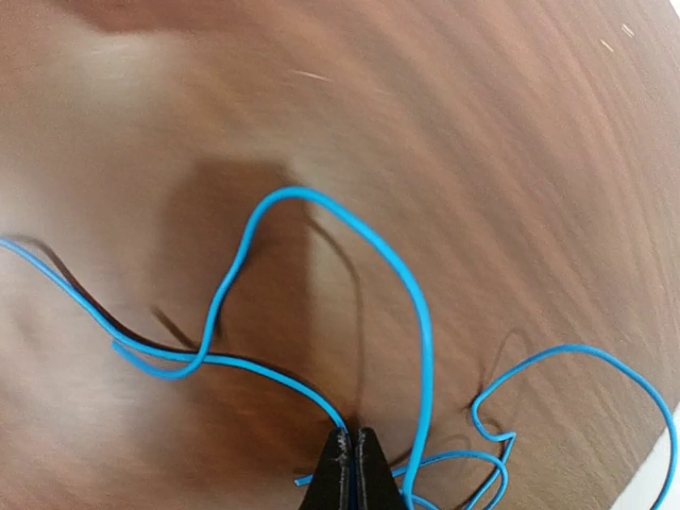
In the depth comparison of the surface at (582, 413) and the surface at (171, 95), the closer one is the surface at (171, 95).
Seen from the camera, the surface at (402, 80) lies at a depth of 9 centimetres.
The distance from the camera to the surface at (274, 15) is 8 centimetres.
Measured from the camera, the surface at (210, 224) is 8 centimetres away.
